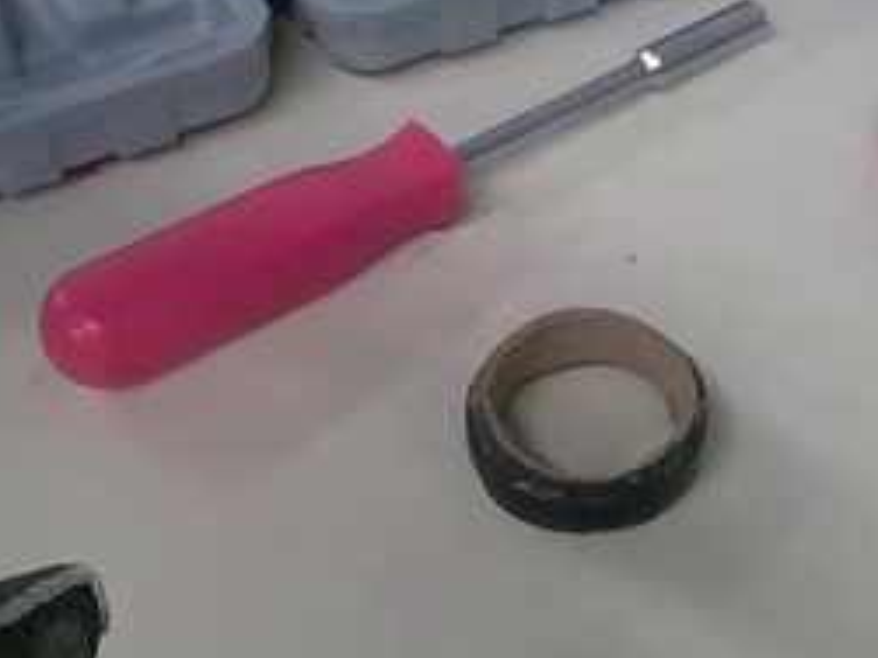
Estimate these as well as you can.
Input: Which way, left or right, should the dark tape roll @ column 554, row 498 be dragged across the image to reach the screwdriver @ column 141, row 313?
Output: left
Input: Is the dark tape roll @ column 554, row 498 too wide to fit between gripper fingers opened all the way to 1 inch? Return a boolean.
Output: true
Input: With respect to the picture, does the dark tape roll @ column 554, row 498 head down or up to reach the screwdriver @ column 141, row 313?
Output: up
